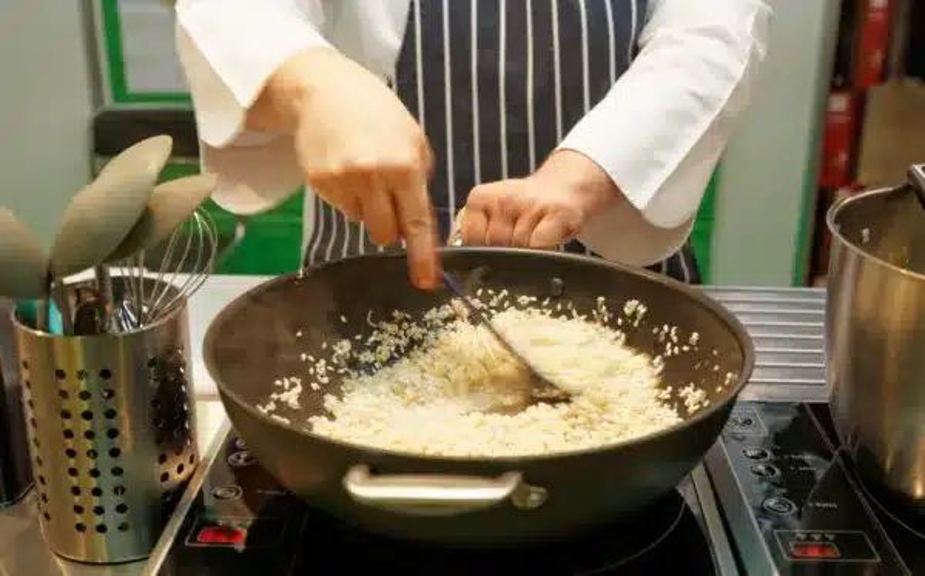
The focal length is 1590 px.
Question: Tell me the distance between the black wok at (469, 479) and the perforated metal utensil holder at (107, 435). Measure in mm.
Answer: About 277 mm.

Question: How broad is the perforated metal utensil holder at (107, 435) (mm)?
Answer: 115 mm wide.

